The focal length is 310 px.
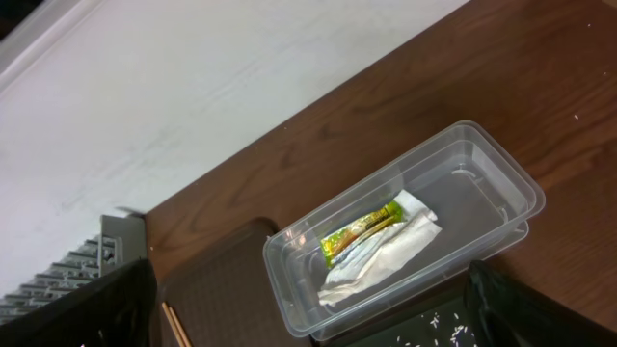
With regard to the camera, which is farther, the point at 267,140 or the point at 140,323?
the point at 267,140

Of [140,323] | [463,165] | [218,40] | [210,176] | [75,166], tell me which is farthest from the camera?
[210,176]

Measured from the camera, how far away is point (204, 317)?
1.788 ft

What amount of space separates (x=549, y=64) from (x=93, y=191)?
2.696 ft

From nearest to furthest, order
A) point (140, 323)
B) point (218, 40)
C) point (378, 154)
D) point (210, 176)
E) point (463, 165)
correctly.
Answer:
1. point (140, 323)
2. point (463, 165)
3. point (218, 40)
4. point (378, 154)
5. point (210, 176)

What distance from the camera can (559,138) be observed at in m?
0.41

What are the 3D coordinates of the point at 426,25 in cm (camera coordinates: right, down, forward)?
(22.2, -26.9, 57.0)

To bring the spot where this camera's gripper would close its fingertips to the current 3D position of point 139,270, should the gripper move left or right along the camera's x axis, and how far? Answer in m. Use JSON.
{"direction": "left", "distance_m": 0.047}

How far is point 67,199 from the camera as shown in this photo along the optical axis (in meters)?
0.61

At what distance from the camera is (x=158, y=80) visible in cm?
48.9

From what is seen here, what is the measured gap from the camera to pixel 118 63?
0.45 m

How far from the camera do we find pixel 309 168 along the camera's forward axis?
0.57 meters

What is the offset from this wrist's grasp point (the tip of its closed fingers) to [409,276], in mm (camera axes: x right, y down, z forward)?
(128, 93, 288)

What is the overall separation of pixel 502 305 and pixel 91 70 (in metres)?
0.55

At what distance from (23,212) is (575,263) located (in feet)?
2.94

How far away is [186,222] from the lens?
0.66 meters

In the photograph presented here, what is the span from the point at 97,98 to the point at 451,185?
547 millimetres

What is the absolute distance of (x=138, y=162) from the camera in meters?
0.60

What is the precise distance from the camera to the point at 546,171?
0.40 meters

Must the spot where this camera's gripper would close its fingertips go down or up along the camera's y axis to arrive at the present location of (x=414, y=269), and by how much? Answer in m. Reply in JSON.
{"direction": "down", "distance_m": 0.096}

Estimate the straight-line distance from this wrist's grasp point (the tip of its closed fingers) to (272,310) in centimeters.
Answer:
44.2

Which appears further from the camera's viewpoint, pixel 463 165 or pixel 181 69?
pixel 181 69

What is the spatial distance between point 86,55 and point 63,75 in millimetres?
49

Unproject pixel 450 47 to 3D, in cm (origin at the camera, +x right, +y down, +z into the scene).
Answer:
(24.9, -21.4, 53.4)

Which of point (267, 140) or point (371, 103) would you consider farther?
point (267, 140)

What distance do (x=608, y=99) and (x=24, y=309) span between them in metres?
1.16

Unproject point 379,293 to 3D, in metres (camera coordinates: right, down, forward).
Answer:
(0.098, 0.161, 0.414)
